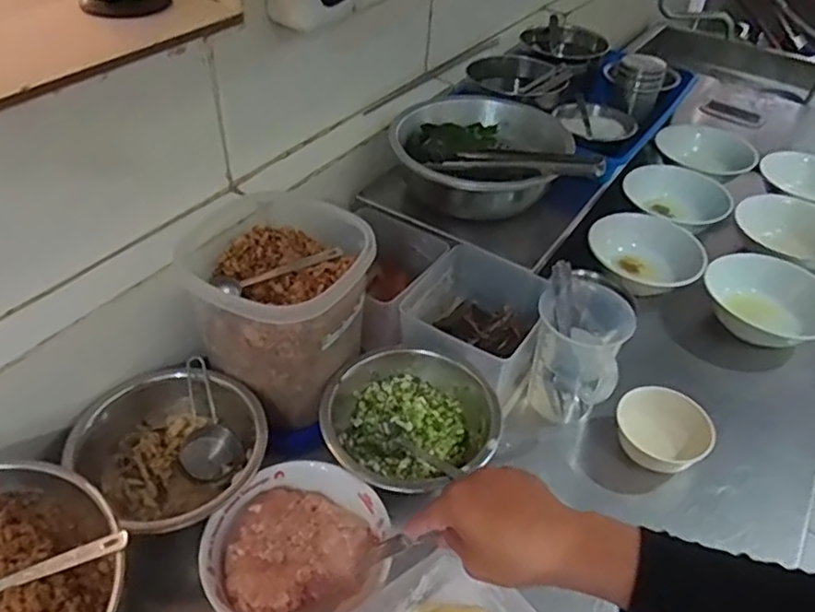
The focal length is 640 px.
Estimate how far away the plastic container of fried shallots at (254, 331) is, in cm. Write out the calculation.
Edge pixels: (274, 191), (275, 426)
Real span ~ 23.7 cm
Span in the image = sqrt((275 - 274)**2 + (426 - 191)**2) = 235 px
Distance from the camera = focal length * real span / span in the image = 640 * 23.7 / 235 = 64.5 cm
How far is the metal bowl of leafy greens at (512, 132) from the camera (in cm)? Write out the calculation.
Edge pixels: (389, 143), (575, 143)
Real span ~ 23.0 cm
Span in the image = 575 - 389 = 186 px
Distance from the camera = focal length * real span / span in the image = 640 * 23.0 / 186 = 79.1 cm
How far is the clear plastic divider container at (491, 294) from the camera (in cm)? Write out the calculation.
Edge pixels: (409, 292), (528, 370)
Real span ~ 15.9 cm
Span in the image = sqrt((528 - 409)**2 + (370 - 292)**2) = 142 px
Distance from the camera = focal length * real span / span in the image = 640 * 15.9 / 142 = 71.7 cm
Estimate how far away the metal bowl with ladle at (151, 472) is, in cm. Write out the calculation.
Edge pixels: (119, 523), (253, 392)
Real span ~ 17.1 cm
Span in the image = sqrt((253 - 119)**2 + (523 - 392)**2) = 187 px
Distance from the camera = focal length * real span / span in the image = 640 * 17.1 / 187 = 58.5 cm
